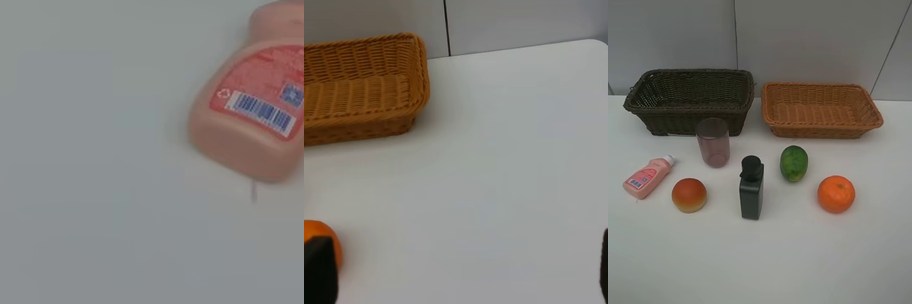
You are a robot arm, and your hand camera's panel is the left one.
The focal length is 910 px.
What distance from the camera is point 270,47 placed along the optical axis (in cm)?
44.0

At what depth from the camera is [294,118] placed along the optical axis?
41.9 centimetres

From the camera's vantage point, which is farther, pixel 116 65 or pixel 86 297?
pixel 116 65

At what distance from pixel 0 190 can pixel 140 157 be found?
0.068 metres

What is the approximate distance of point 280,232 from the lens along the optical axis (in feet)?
1.386

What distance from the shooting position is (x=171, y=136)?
1.464 feet

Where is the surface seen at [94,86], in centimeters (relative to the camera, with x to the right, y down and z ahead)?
(-2.9, -3.3, 45.9)

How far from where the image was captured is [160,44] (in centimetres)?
47.6

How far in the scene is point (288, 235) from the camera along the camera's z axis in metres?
0.422

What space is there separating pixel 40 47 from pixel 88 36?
0.026 metres

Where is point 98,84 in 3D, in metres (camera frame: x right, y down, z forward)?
(-0.027, -0.034, 0.460)

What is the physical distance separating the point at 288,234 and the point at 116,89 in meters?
0.111

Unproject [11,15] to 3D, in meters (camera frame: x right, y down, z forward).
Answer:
(-0.075, -0.073, 0.481)

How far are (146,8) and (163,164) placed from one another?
99mm

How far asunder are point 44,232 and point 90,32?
119mm

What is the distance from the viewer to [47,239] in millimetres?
413

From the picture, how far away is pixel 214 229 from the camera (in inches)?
16.58

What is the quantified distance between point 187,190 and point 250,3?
123mm

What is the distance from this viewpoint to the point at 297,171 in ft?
1.444
